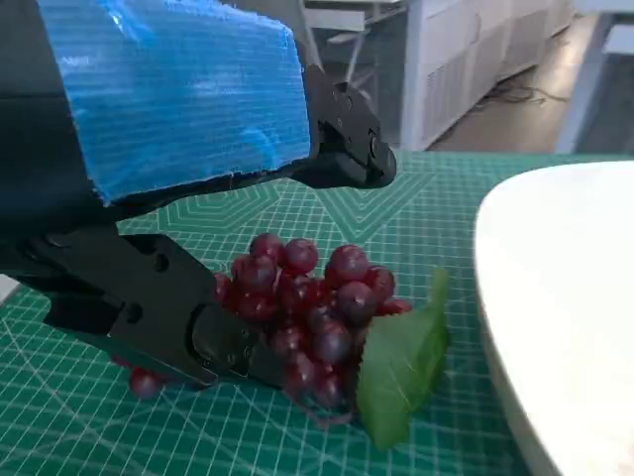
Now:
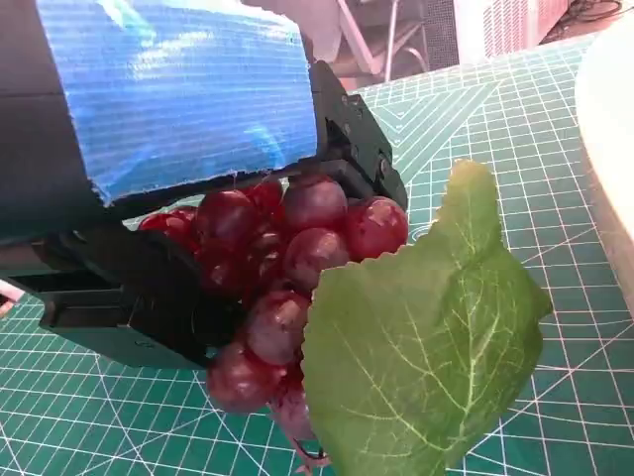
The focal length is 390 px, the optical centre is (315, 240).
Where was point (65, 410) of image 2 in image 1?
[92, 387]
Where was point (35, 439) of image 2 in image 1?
[67, 408]
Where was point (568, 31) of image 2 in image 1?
[492, 105]
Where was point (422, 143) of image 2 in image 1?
[378, 212]
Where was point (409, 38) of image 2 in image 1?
[363, 82]
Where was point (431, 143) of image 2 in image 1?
[384, 214]
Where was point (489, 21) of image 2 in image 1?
[432, 83]
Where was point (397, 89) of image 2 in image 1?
hidden
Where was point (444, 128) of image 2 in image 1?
[394, 203]
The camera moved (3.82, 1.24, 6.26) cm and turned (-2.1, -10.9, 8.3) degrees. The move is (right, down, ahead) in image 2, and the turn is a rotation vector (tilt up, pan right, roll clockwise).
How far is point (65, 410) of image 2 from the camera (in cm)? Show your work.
In image 1: (92, 387)
Lens distortion: small
Corrected for the turn = (92, 387) rotated by (2.1, 10.9, -8.3) degrees = (203, 383)
Disparity in x = 203 - 65 = 138 px
Pixels from centre = 203 - 315 = -112 px
Depth = (focal length · move right - pixels from centre · move ahead) / disparity = (390 · 3.82 - (-112) · 6.26) / 138 = (1489.8 - (-701.12)) / 138 = 2190.92 / 138 = 15.9 cm
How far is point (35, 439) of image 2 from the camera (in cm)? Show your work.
In image 1: (67, 408)
Lens distortion: small
Corrected for the turn = (67, 408) rotated by (2.1, 10.9, -8.3) degrees = (186, 403)
Disparity in x = 186 - 35 = 151 px
Pixels from centre = 186 - 315 = -129 px
Depth = (focal length · move right - pixels from centre · move ahead) / disparity = (390 · 3.82 - (-129) · 6.26) / 151 = (1489.8 - (-807.54)) / 151 = 2297.34 / 151 = 15.2 cm
